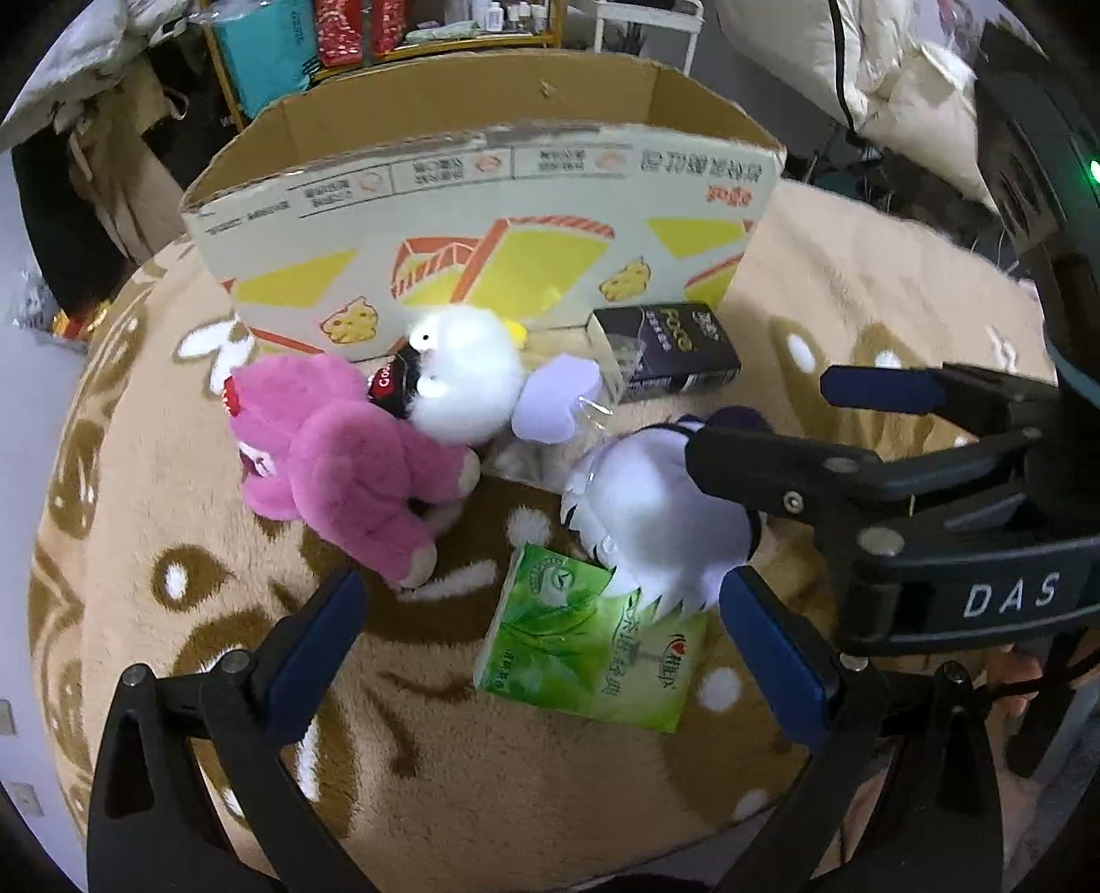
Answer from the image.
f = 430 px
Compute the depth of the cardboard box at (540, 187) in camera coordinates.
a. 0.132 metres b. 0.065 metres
a
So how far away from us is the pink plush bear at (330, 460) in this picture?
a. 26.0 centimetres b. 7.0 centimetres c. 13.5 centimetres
c
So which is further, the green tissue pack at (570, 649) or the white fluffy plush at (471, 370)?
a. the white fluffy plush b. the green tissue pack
a
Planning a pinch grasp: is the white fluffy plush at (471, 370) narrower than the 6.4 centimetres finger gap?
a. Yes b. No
a
